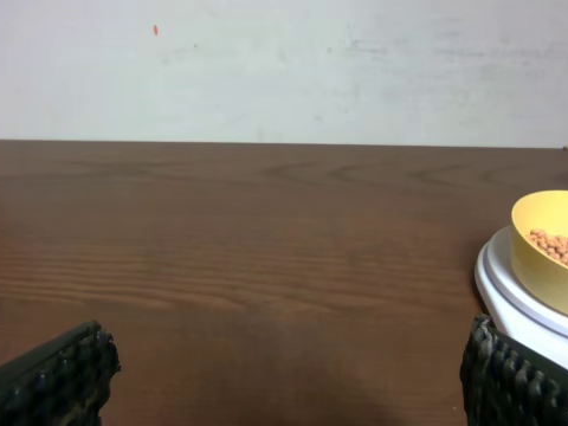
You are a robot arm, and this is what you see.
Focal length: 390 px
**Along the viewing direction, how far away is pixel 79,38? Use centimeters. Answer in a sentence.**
Pixel 79,38 has a depth from the camera of 54.4 cm.

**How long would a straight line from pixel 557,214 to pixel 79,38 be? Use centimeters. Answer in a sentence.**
distance from pixel 557,214 to pixel 79,38 is roughly 61.9 cm

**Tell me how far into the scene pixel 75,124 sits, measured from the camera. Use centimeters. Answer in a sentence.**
Measured from the camera, pixel 75,124 is 61.5 cm away.

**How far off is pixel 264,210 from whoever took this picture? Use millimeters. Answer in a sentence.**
Pixel 264,210 is at a depth of 452 mm.

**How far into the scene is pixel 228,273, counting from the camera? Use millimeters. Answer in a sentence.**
The z-distance from the camera to pixel 228,273 is 358 mm.

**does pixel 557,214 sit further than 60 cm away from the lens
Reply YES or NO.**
NO.

